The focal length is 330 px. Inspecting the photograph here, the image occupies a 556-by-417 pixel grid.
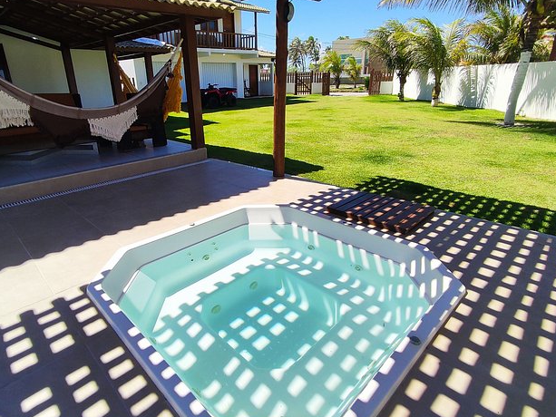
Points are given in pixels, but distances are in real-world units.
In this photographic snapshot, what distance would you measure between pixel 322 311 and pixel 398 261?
30.7 inches

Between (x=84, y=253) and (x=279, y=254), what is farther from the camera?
(x=279, y=254)

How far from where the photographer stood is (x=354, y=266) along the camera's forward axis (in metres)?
2.93

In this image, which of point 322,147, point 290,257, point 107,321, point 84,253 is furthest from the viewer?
point 322,147

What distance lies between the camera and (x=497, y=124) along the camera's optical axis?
8.34 m

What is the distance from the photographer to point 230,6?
4720 mm

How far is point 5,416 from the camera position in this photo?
1.31m

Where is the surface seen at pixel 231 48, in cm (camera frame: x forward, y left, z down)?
(1502, 223, -756)

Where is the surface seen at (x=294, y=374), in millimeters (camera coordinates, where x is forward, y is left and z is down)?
(1945, -86, 970)

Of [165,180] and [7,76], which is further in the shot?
[7,76]

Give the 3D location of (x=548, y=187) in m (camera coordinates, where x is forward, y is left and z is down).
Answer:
(4.15, -3.19, -0.26)

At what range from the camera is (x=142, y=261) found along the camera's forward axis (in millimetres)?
2682

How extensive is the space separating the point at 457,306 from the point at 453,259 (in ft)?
2.00

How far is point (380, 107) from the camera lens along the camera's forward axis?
12.5 metres

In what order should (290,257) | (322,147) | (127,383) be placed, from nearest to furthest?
1. (127,383)
2. (290,257)
3. (322,147)

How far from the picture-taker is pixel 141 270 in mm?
2635

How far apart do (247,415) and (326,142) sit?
5551mm

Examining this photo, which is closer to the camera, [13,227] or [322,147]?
[13,227]

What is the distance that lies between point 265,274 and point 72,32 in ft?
20.5

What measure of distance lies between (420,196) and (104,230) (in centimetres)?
342

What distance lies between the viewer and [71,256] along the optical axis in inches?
100

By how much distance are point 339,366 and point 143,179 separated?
3.62m

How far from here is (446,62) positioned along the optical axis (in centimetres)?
1281
